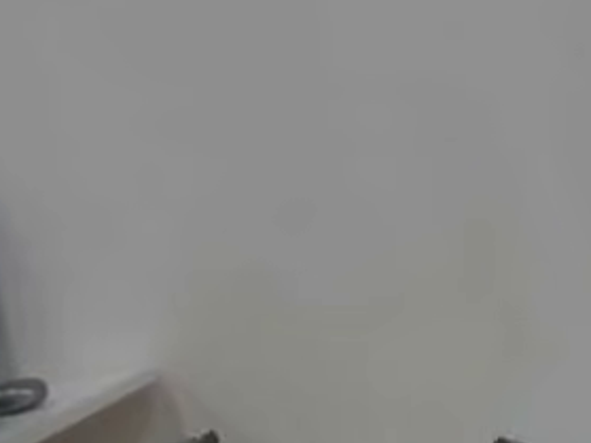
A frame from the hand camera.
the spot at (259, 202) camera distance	28.8 in.
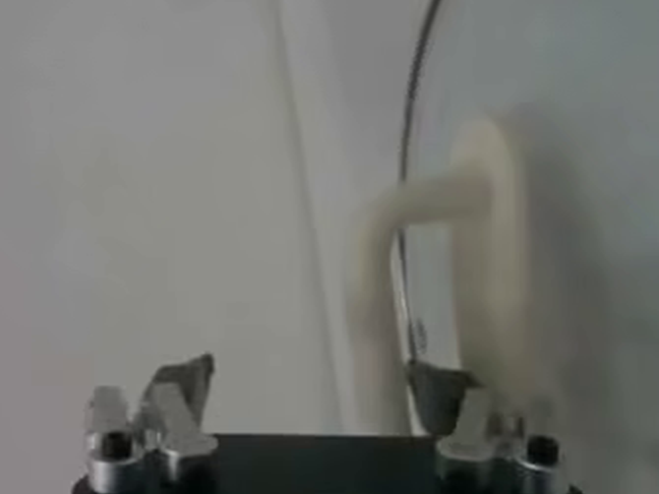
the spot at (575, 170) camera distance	7.7 in.
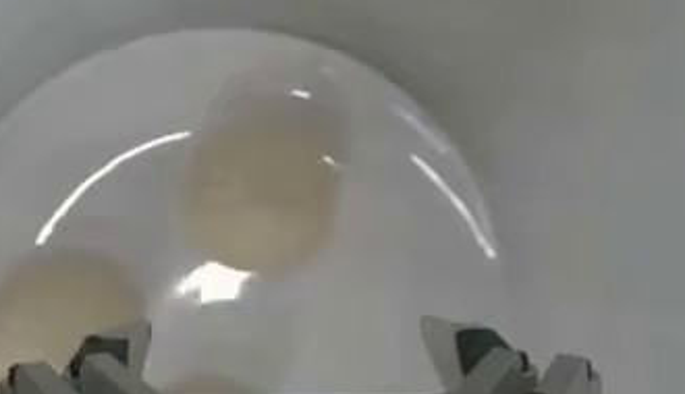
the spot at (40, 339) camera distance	13.2 in.
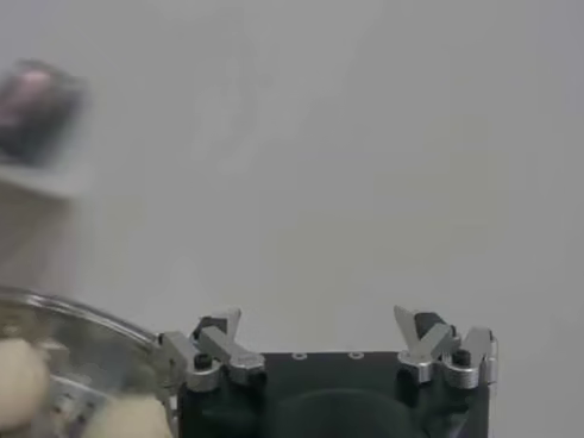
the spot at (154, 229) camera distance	32.1 in.
